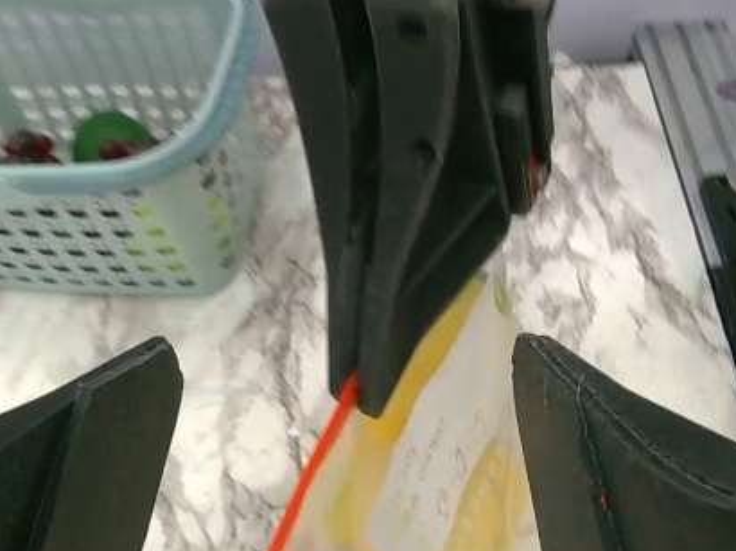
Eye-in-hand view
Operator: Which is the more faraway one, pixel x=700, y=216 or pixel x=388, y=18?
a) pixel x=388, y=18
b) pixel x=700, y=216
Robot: b)
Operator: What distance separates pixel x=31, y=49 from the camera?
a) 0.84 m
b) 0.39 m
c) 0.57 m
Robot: c)
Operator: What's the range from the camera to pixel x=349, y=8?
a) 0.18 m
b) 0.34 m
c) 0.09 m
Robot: a)
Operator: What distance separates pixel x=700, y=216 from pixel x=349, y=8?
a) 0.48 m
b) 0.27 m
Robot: a)
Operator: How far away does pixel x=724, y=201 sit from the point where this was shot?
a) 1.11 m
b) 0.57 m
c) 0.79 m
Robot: b)
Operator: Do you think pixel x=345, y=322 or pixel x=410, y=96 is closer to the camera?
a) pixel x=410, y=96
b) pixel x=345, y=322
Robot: a)
